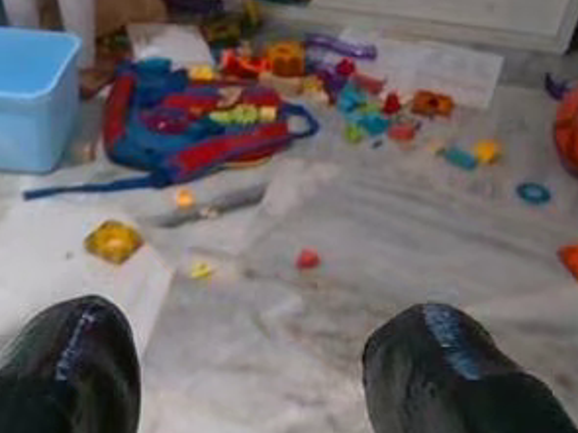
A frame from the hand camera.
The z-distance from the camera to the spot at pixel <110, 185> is 1.419 m.
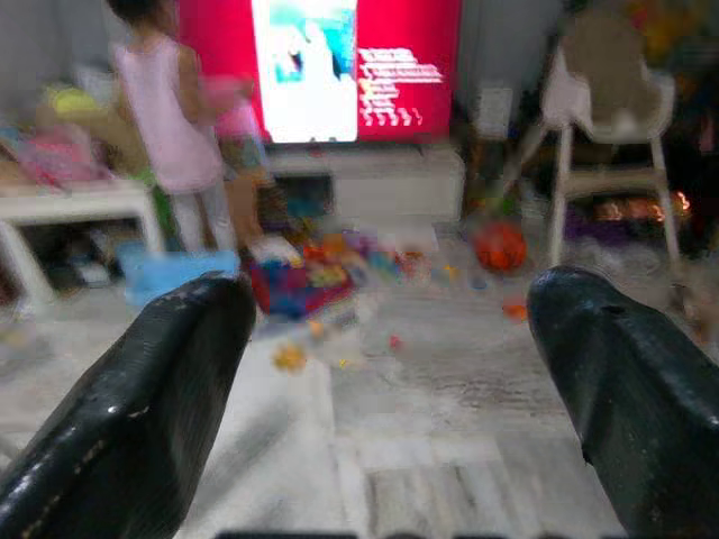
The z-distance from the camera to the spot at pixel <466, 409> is 1.170 m.
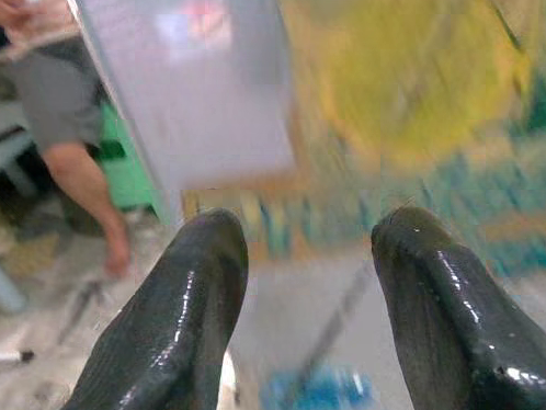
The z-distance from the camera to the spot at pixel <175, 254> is 0.072 m.
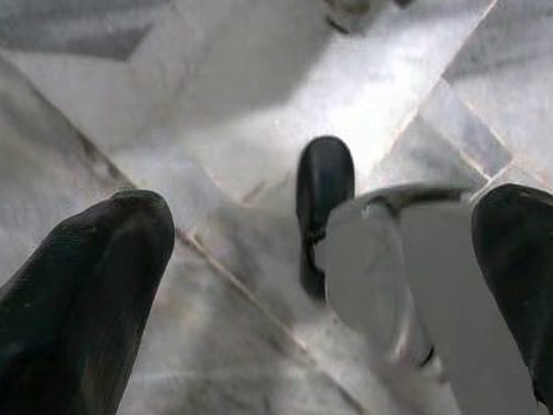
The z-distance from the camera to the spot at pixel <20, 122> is 0.618 m.
